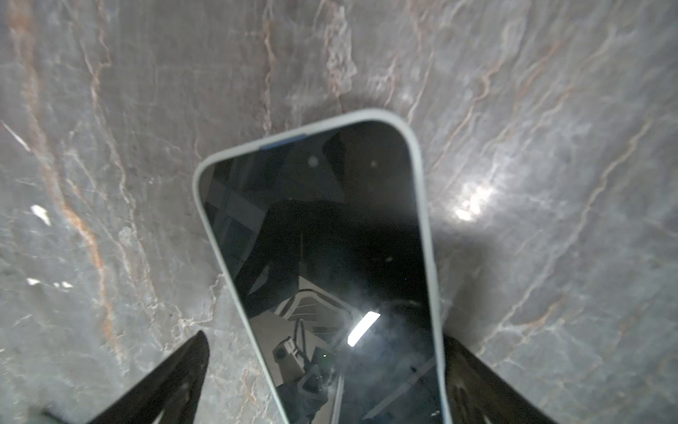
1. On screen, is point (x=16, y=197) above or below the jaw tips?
above
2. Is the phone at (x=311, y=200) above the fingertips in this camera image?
yes
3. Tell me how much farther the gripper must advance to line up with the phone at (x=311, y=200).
about 1.2 centimetres
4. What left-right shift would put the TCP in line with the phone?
left: 0.3 centimetres
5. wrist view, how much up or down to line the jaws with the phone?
up: 5.5 centimetres
